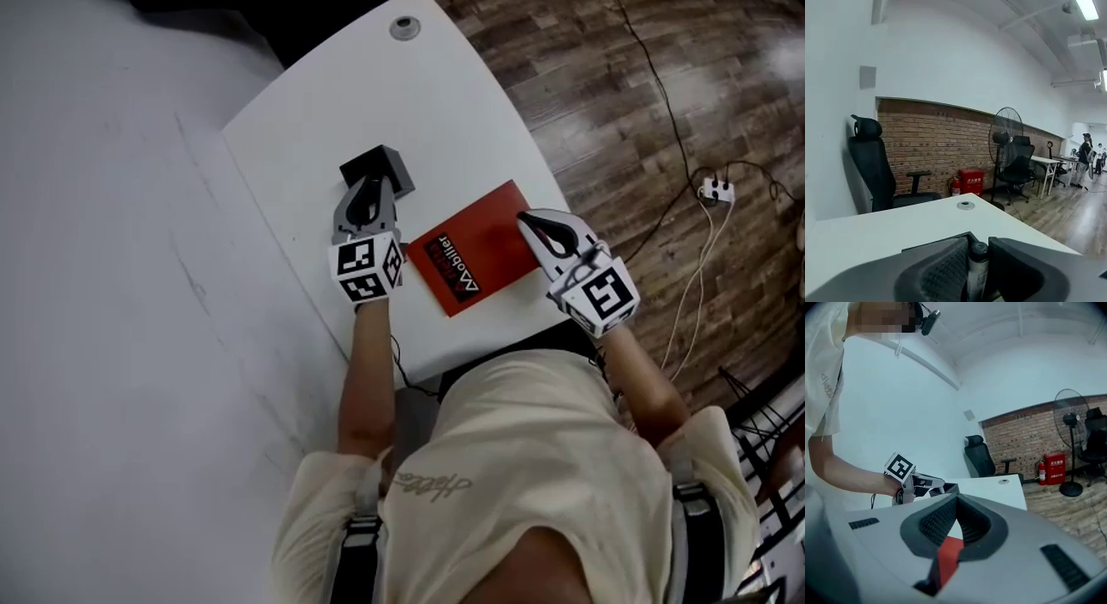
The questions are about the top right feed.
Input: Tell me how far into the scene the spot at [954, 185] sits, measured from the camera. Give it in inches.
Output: 68.7 inches
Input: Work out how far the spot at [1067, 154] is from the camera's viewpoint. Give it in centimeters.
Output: 381.1 centimeters
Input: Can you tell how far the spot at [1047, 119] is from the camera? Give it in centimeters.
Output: 282.7 centimeters
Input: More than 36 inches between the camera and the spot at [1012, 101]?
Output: yep
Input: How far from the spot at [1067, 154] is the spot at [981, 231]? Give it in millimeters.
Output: 5368 millimeters
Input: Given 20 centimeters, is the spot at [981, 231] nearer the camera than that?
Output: nope
